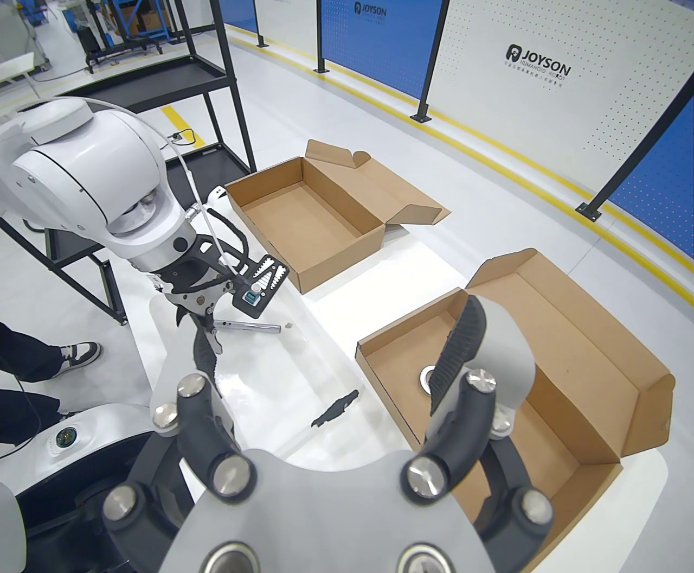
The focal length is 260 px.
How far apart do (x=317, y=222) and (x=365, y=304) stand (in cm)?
24.1

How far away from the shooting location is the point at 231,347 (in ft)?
1.450

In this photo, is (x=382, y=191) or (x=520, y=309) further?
(x=382, y=191)

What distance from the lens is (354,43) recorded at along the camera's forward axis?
85.82 inches

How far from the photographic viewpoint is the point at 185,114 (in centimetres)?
215.9

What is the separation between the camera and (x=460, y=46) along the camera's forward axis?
159.9cm

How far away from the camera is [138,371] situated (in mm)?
1088

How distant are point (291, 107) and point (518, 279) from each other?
2435 mm

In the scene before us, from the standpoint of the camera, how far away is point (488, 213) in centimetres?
152.3

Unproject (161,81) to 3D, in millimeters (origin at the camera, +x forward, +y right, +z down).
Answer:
(787, -570, -660)

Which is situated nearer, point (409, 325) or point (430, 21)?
point (409, 325)

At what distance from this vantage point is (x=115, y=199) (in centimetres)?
21.5

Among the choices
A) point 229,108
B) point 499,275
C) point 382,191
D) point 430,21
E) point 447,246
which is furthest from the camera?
point 229,108

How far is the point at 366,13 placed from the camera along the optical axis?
6.366 feet

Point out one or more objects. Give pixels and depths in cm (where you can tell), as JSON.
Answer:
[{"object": "rod", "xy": [248, 325]}, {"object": "black metal rack", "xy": [179, 81], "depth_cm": 77.5}]

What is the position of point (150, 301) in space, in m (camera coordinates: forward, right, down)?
(0.486, -0.355, 0.032)

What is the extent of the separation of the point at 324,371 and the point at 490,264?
353mm

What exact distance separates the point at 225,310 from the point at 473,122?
2185 millimetres
